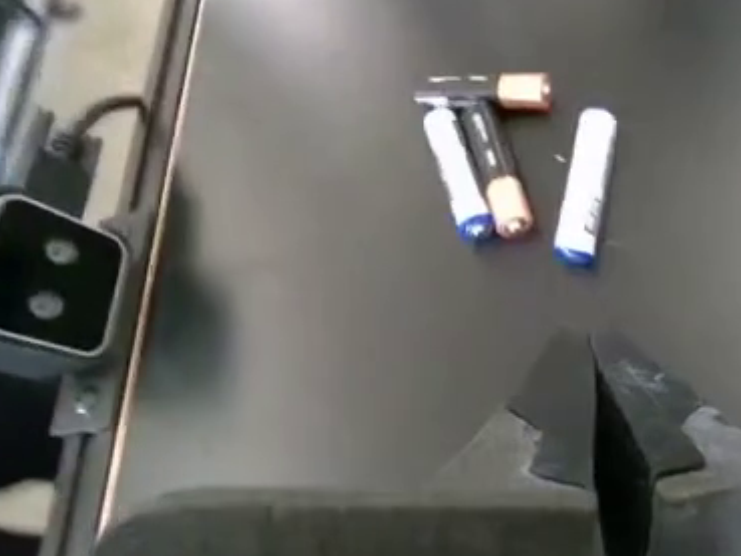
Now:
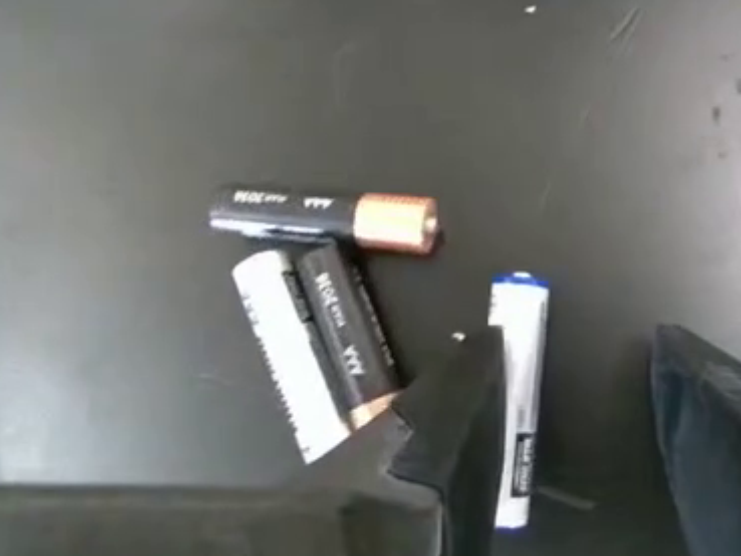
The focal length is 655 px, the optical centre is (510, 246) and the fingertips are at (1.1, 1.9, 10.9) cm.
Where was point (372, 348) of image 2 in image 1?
[503, 154]
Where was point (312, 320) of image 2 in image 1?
[468, 143]
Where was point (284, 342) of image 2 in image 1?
[451, 159]
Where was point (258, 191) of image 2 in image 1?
[443, 76]
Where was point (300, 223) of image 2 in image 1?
[467, 94]
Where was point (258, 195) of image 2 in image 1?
[442, 78]
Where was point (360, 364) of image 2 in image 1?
[494, 159]
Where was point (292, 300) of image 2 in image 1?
[457, 135]
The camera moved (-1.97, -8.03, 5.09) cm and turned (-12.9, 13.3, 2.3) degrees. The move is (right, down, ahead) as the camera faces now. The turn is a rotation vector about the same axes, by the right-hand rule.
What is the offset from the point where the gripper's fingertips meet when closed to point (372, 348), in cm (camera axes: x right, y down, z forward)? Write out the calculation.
Same point in image 1: (503, 154)
Lens distortion: small
With the camera's turn undone = (503, 154) rotated by (12.9, -13.3, -2.3) degrees = (335, -7)
Shift in y = -7 − 348 = -355 px
Pixels from centre = -7 − 246 = -253 px
Depth = (focal length × move down − pixels from centre × move ahead) / shift = (655 × (-8.03) − (-253) × 5.09) / (-355) = (-5259.65 − (-1287.77)) / (-355) = -3971.88 / (-355) = 11.2 cm
Right of the camera = (x − centre x) × depth / focal length = (372 − 510) × 11.2 / 655 = -2.4 cm
Down from the camera = (y − centre y) × depth / focal length = (348 − 246) × 11.2 / 655 = 1.7 cm
From the fingertips = (right, down, depth) − fingertips = (-2.4, 1.7, 11.2) − (1.1, 1.9, 10.9) = (-3.5, -0.2, 0.3) cm
Between the fingers? maybe
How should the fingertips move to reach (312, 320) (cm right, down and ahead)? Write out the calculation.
Same point in image 1: (468, 143)
Lens distortion: small
With the camera's turn undone = (468, 143) rotated by (12.9, -13.3, -2.3) degrees = (293, -21)
Shift in y = -21 − 320 = -341 px
Pixels from centre = -21 − 246 = -267 px
Depth = (focal length × move down − pixels from centre × move ahead) / shift = (655 × (-8.03) − (-267) × 5.09) / (-341) = (-5259.65 − (-1359.03)) / (-341) = -3900.62 / (-341) = 11.4 cm
Right of the camera = (x − centre x) × depth / focal length = (312 − 510) × 11.4 / 655 = -3.4 cm
Down from the camera = (y − centre y) × depth / focal length = (320 − 246) × 11.4 / 655 = 1.3 cm
From the fingertips = (right, down, depth) − fingertips = (-3.4, 1.3, 11.4) − (1.1, 1.9, 10.9) = (-4.5, -0.6, 0.5) cm
Between the fingers? maybe
